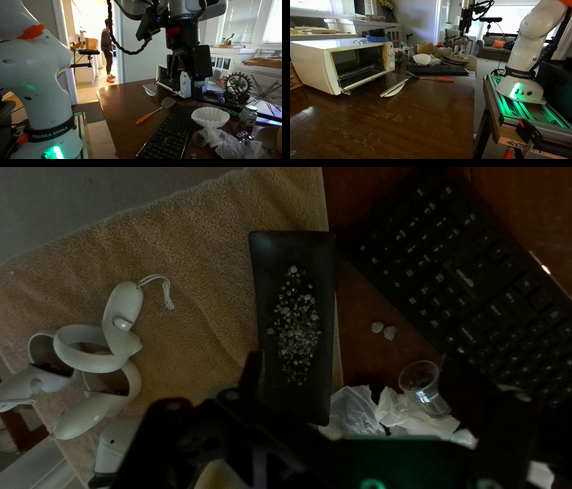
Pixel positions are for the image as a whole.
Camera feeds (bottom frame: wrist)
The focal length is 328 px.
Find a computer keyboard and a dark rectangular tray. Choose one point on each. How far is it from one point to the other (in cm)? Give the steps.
Computer keyboard: pixel (465, 279), depth ≈ 35.7 cm
Dark rectangular tray: pixel (292, 249), depth ≈ 37.8 cm
Gap in the image plane ≈ 19.2 cm
Depth gap = 37.8 - 35.7 = 2.1 cm
Distance = √(gap in the image plane² + depth gap²) = √(19.2² + 2.1²) = 19.3 cm
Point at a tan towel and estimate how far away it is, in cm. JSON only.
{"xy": [205, 301], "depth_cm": 44.2}
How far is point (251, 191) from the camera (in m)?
0.382
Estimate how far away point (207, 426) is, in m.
0.111
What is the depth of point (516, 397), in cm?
11.5
